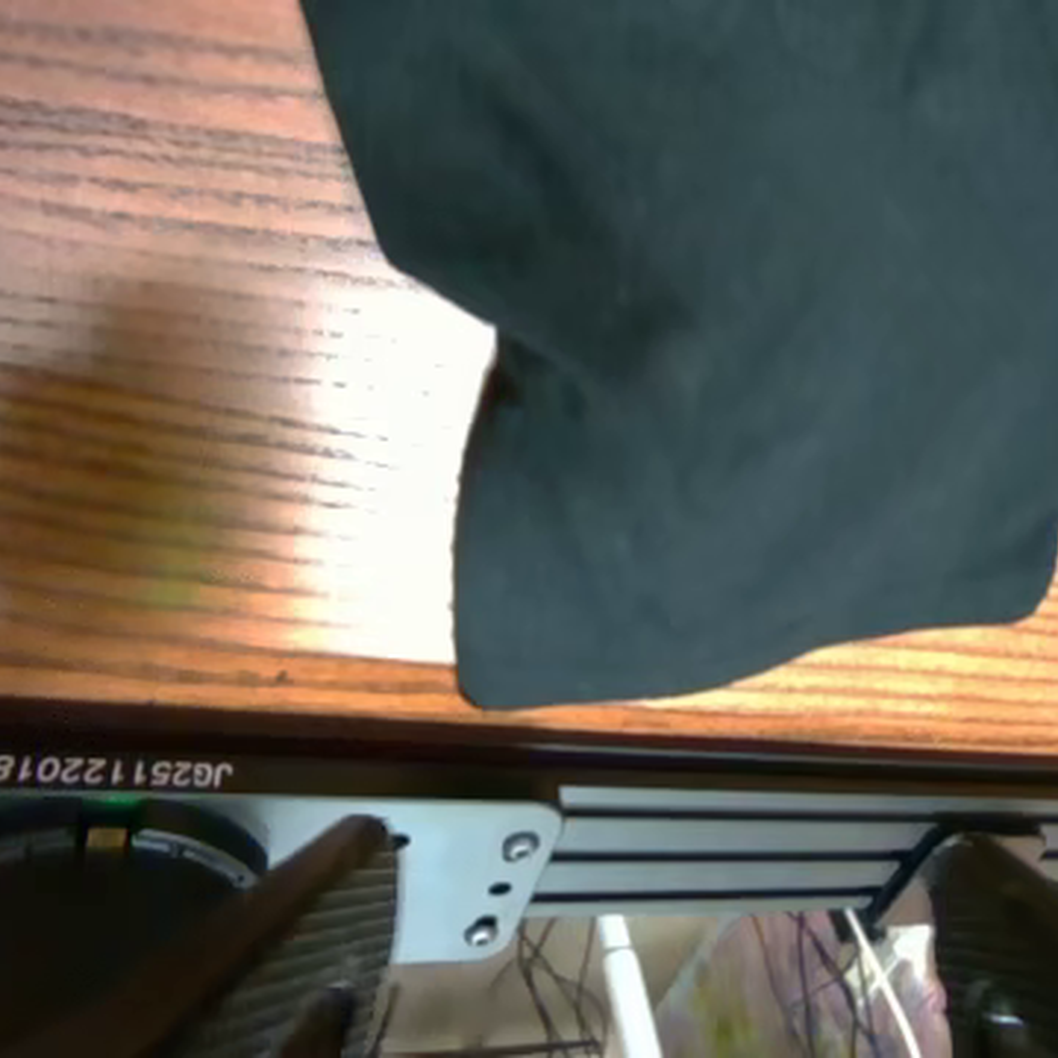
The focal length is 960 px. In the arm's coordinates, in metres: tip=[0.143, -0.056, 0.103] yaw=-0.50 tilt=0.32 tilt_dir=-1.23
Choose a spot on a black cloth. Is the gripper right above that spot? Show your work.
Black cloth: at (850, 236)
Going straight down, the gripper lands at: (529, 347)
Offset right in the image ≈ 0.064 m
Offset up in the image ≈ 0.016 m
Image right, in the arm's axes = (cos(yaw), sin(yaw)) = (cos(-0.50), sin(-0.50)) = (0.878, -0.479)
Image up, in the arm's axes = (-sin(yaw), cos(yaw)) = (0.479, 0.878)
Move = offset right × image right + offset up × image up = 0.064 × (0.878, -0.479) + 0.016 × (0.479, 0.878) = (0.064, -0.017) m
Target = tip + move = (0.143, -0.056) + (0.064, -0.017) = (0.207, -0.073) m
Length of the move = √(0.064² + (-0.017)²) = 0.066 m
Lined up (within 0.02 m)? 0.066 ≥ 0.02, so no
